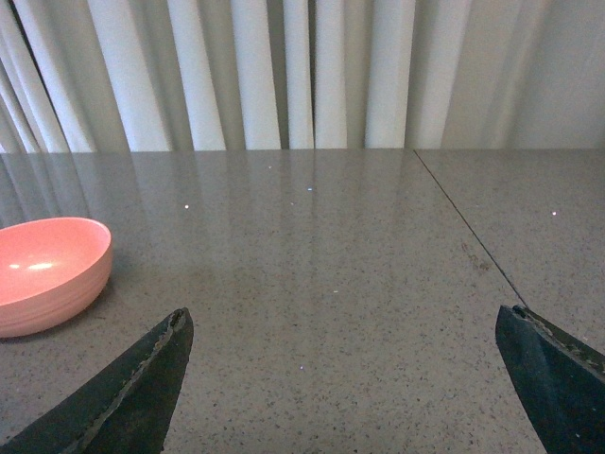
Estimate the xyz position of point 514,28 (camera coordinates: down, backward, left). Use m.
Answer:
(-0.346, -0.637, -0.362)

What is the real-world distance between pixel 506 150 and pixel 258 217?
1.684ft

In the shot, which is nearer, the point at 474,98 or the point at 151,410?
the point at 151,410

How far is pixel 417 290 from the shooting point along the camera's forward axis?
0.36 meters

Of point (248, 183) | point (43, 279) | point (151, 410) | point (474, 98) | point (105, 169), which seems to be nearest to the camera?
point (151, 410)

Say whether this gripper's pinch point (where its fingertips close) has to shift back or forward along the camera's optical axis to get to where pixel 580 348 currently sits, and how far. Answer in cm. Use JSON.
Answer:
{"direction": "back", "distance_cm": 2.0}

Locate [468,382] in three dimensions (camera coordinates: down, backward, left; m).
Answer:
(0.109, -0.269, -0.119)

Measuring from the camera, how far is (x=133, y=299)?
13.90 inches

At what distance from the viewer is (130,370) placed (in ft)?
0.24

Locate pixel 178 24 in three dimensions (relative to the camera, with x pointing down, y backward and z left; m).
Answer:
(-0.340, -0.611, 0.204)

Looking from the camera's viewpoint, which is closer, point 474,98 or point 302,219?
point 302,219

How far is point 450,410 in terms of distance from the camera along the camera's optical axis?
25.1 centimetres

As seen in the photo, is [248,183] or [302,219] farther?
[248,183]

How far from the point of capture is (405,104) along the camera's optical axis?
0.69 meters

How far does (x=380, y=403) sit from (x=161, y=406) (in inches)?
8.20

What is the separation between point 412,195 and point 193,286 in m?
0.34

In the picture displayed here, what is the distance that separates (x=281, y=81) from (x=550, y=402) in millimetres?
674

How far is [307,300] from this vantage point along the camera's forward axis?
35.0 centimetres

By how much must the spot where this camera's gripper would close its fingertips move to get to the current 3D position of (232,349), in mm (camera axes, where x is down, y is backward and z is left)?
(71, -199, 64)

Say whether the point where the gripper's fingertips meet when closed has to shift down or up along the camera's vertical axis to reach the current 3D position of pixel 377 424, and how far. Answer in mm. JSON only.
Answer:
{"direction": "down", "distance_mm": 103}

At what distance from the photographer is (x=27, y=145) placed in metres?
0.72

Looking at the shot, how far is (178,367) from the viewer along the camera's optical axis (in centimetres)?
9.0

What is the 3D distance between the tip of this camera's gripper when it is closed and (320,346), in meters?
0.21

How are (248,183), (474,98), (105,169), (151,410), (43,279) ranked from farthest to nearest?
(474,98), (105,169), (248,183), (43,279), (151,410)

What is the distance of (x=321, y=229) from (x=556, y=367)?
1.270ft

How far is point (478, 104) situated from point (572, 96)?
0.17m

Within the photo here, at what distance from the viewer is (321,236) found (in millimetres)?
448
